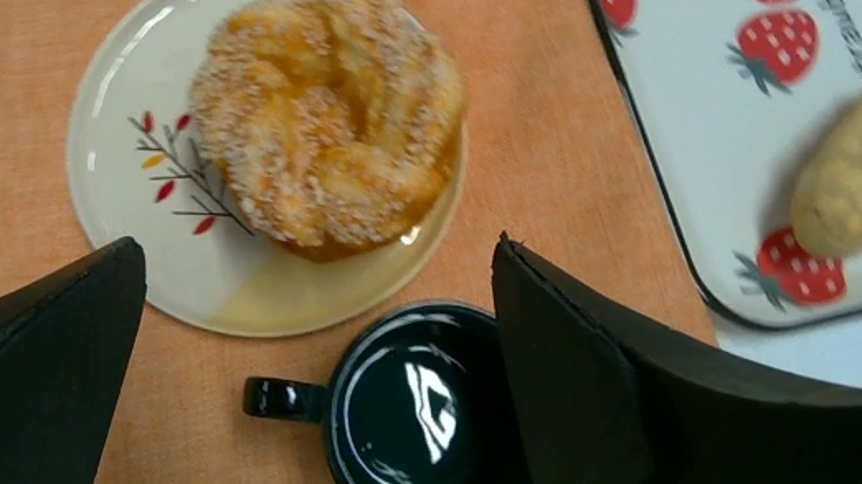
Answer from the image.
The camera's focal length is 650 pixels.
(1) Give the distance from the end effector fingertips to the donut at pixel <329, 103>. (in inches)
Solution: 6.2 inches.
